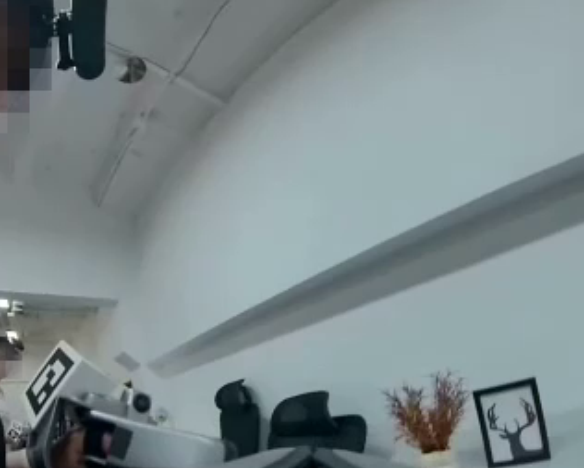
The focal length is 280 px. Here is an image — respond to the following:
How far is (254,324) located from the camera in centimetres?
153.4

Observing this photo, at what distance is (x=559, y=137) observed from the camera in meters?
0.66

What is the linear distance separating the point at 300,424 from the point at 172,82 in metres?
2.15

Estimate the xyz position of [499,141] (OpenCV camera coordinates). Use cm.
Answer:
(65.0, -33.8, 78.9)

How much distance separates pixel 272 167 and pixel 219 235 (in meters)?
0.52

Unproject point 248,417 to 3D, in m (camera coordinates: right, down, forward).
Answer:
(-0.245, 0.912, 1.213)

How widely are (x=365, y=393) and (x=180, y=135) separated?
230.9 cm

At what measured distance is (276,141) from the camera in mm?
1555

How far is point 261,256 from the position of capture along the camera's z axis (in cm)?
139.0

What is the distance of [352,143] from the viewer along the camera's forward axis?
3.925 feet

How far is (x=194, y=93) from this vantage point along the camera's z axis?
195.8 centimetres

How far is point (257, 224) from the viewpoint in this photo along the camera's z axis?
146.9 cm

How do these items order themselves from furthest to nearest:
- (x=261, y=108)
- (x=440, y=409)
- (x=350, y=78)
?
1. (x=261, y=108)
2. (x=350, y=78)
3. (x=440, y=409)

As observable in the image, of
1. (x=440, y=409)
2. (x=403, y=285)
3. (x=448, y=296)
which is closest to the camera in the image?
(x=440, y=409)

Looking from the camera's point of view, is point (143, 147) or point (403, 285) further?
point (143, 147)

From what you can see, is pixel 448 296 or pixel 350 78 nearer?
pixel 448 296

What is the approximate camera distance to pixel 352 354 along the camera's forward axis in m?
1.07

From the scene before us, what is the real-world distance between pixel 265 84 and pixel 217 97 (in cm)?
44.6

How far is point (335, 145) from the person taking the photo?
4.130 feet

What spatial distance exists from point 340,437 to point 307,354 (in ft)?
1.52

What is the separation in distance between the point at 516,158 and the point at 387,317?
2.377 feet

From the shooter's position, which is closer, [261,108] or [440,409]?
[440,409]

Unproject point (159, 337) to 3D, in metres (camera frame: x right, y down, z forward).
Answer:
(-1.061, 0.761, 2.011)
